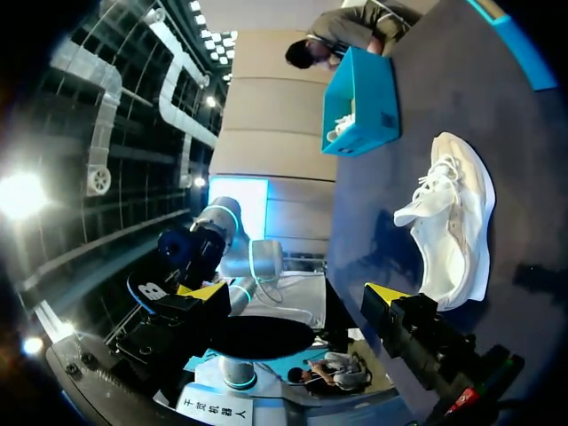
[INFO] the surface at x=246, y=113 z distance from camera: 2.1 m
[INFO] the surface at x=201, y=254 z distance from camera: 0.3 m
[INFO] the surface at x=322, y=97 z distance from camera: 2.1 m
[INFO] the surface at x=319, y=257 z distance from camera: 2.4 m
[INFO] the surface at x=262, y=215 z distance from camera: 2.0 m
